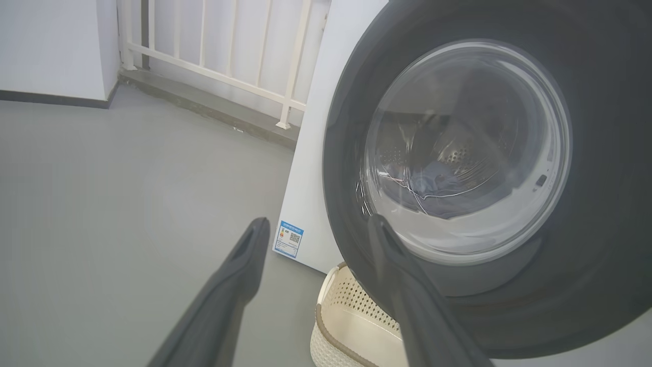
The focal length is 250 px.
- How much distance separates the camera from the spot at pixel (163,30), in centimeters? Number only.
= 133.8
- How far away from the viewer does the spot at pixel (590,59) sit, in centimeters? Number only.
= 33.8
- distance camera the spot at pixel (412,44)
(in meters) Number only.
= 0.406
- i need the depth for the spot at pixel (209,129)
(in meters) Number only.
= 1.377
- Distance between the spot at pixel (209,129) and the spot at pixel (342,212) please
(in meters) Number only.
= 1.160
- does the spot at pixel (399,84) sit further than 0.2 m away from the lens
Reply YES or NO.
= YES
